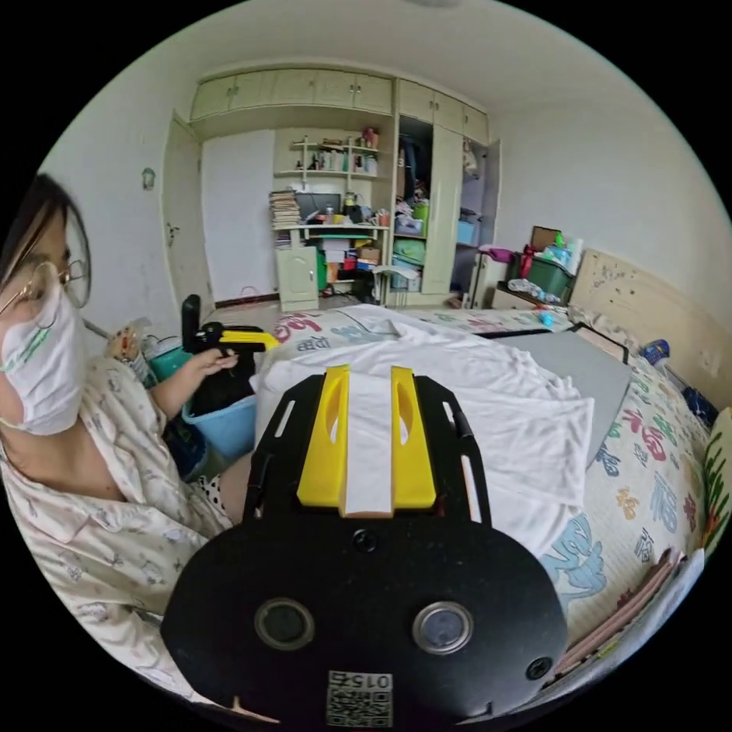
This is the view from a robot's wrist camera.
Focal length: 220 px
> From this vantage point, how far off is the surface at 224,438 (centimeters)? Just the number.
82.7
> From this vantage point, how far off is the surface at 203,214 (centimeters)? Just the number.
216.0
> From this vantage point, how far off is the surface at 520,234 (centimeters)? Just the number.
221.1
> From this vantage point, how far off is the surface at 374,272 (centimeters)? Just the number.
247.1
